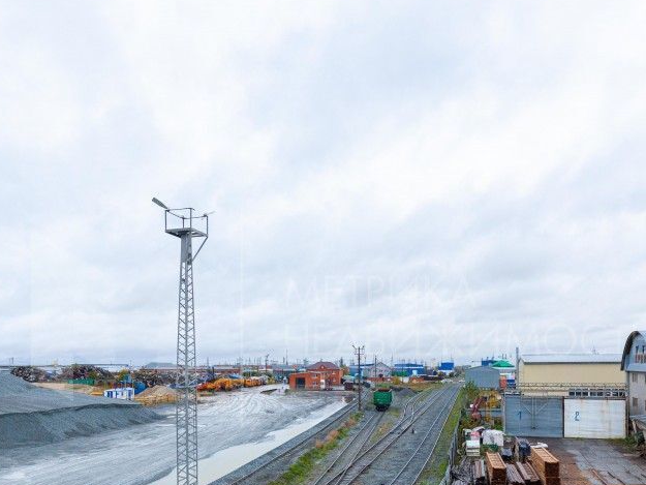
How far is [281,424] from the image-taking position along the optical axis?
51019mm

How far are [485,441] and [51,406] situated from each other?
37.1 metres

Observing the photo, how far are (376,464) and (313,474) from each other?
4.17m

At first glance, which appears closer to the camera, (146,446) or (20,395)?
(146,446)

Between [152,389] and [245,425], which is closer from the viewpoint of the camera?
[245,425]

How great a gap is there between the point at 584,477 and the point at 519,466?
11.7 ft

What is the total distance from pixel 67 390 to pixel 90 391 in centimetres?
287

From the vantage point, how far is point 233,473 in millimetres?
27669

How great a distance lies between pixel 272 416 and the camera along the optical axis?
183 feet

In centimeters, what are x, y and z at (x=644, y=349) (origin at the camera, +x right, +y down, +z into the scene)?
(2458, 828, 4019)

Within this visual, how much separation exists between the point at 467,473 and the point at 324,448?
13.9 metres

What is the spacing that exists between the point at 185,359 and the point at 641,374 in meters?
38.0

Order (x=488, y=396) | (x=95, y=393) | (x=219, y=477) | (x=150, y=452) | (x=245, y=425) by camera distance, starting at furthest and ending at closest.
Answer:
1. (x=95, y=393)
2. (x=488, y=396)
3. (x=245, y=425)
4. (x=150, y=452)
5. (x=219, y=477)

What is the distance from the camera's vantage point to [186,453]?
54.7ft

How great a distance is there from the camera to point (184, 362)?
51.4 feet

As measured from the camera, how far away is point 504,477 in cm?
2280

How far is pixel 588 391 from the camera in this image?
165ft

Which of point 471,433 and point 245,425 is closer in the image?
point 471,433

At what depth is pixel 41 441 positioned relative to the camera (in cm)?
4044

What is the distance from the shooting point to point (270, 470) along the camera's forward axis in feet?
94.9

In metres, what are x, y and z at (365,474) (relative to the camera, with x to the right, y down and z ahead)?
(2.36, 12.88, 29.01)

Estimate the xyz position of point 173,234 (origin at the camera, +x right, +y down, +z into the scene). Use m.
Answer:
(-4.59, -0.16, 17.02)

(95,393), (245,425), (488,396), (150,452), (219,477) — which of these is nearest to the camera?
(219,477)
